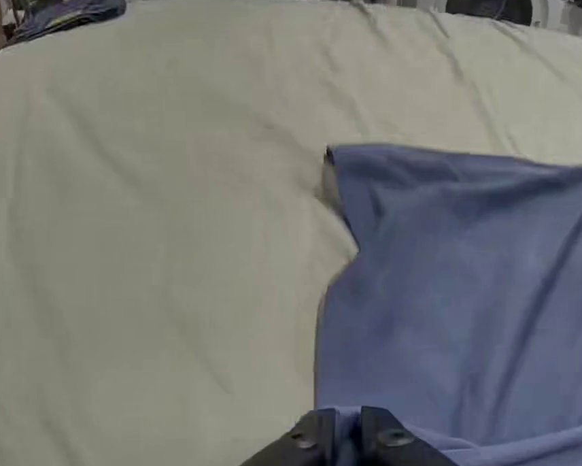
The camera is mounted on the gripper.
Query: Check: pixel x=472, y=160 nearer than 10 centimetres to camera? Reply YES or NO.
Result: NO
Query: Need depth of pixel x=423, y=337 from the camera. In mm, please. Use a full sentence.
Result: Pixel x=423, y=337 lies at roughly 216 millimetres from the camera.
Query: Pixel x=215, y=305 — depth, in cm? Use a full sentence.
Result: In this image, the depth of pixel x=215, y=305 is roughly 23.8 centimetres.
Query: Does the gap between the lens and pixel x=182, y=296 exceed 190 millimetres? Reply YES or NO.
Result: YES
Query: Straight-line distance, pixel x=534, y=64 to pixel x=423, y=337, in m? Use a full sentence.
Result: Pixel x=534, y=64 and pixel x=423, y=337 sit about 0.577 metres from each other.
